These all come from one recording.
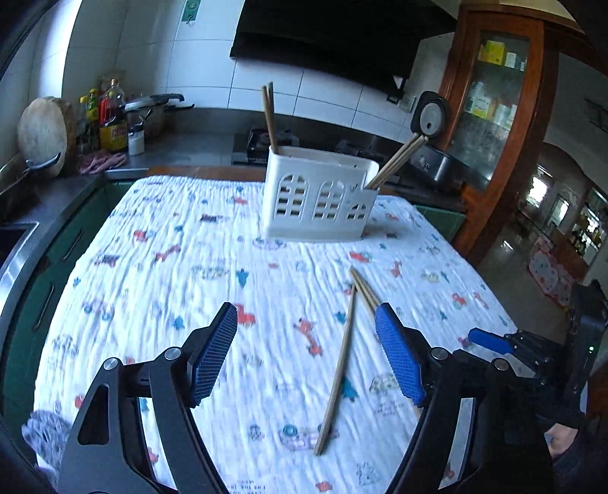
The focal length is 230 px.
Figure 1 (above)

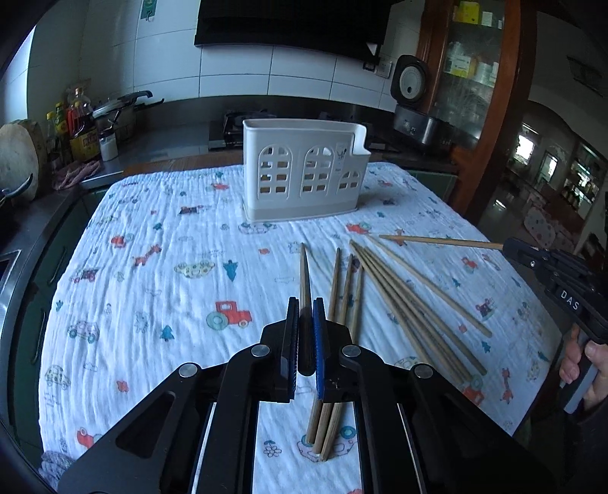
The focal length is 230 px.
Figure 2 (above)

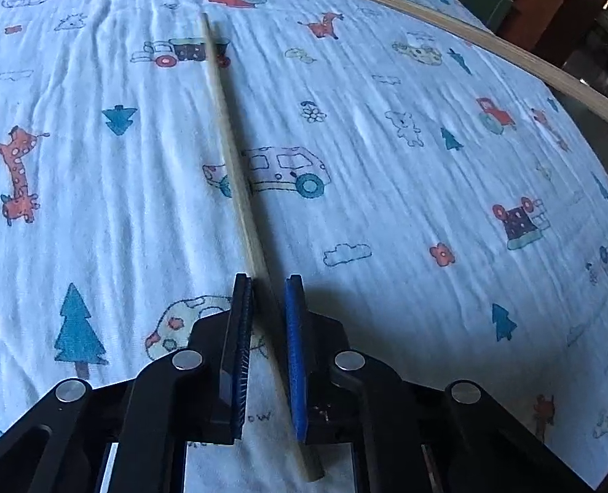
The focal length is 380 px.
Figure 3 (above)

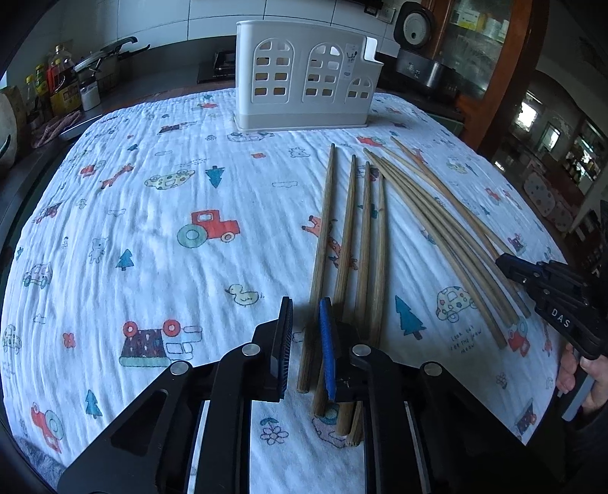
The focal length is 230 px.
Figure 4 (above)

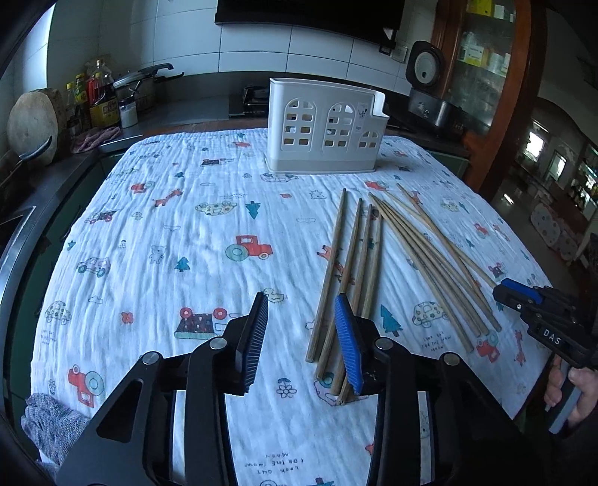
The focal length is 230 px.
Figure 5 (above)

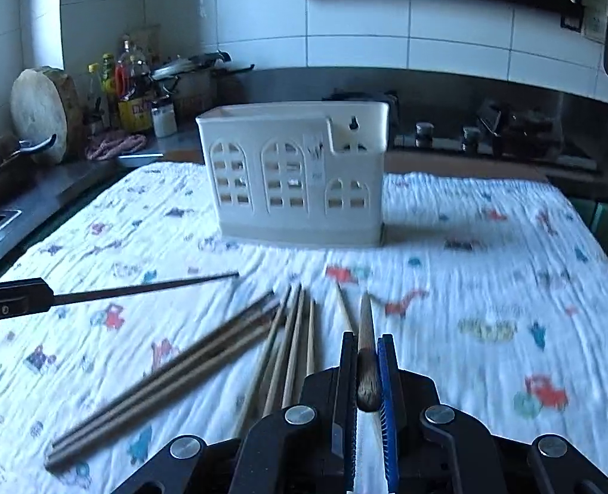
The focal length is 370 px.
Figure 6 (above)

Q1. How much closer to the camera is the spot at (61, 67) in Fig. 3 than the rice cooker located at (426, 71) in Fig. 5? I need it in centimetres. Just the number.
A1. 71.5

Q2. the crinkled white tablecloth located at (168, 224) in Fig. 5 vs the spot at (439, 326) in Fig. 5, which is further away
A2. crinkled white tablecloth located at (168, 224) in Fig. 5

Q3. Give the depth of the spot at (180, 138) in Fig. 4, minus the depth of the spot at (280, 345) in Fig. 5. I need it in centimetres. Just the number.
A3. 7.5

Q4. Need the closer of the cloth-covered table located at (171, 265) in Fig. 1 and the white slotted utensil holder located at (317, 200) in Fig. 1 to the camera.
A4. cloth-covered table

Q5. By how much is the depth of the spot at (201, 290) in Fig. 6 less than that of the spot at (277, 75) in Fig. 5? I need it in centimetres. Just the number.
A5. 55.1

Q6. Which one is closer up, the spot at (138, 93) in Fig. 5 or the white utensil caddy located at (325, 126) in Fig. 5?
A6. white utensil caddy located at (325, 126) in Fig. 5

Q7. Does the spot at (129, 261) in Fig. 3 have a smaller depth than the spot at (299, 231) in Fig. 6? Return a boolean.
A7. true

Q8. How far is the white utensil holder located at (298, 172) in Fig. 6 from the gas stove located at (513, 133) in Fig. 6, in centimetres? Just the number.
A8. 69.5

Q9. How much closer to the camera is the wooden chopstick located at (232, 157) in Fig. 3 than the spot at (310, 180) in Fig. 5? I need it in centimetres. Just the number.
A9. 18.9

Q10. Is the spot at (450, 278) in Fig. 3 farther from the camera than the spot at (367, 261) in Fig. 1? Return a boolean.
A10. false

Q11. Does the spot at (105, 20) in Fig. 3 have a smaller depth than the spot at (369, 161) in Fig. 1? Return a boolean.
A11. true

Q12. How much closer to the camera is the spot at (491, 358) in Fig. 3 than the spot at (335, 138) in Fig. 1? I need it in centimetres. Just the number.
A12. 100.7

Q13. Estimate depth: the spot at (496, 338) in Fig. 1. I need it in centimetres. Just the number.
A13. 17.9

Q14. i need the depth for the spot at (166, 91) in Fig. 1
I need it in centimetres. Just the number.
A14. 79.0

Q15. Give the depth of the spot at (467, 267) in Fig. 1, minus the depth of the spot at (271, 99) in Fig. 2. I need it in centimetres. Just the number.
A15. -49.8

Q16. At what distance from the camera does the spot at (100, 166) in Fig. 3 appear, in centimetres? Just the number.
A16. 13.7

